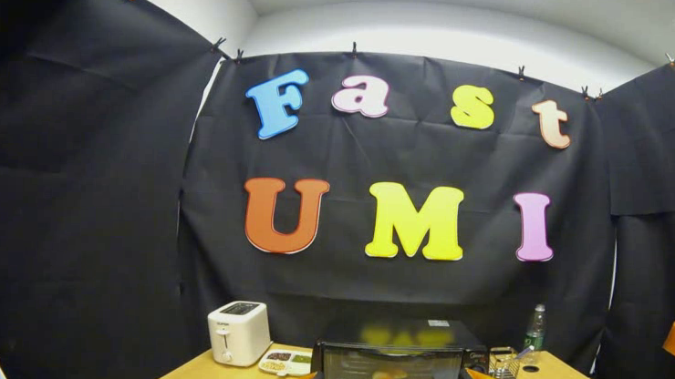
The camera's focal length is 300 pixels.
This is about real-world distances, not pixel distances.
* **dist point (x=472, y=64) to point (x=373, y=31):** 54.9 cm.
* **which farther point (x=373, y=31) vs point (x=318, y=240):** Point (x=373, y=31).
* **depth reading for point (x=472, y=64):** 115.7 cm.
